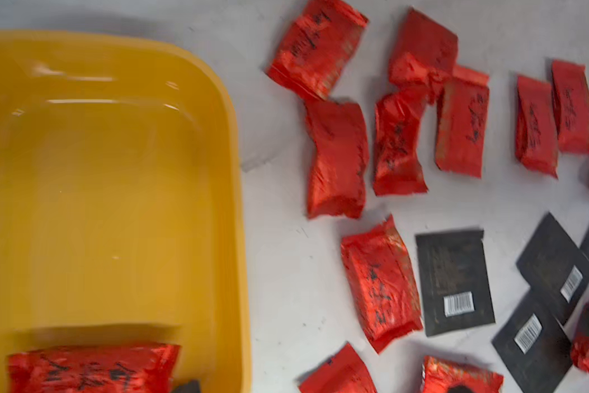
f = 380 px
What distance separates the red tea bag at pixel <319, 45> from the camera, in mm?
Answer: Roughly 325 millimetres.
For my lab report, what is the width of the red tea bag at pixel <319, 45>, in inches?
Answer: Roughly 2.2 inches.
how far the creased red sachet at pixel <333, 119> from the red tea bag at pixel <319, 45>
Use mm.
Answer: Roughly 63 millimetres.
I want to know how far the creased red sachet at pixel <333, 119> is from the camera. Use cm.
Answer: Roughly 31.8 centimetres.
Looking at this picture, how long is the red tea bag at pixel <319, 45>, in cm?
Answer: Roughly 9.4 centimetres.
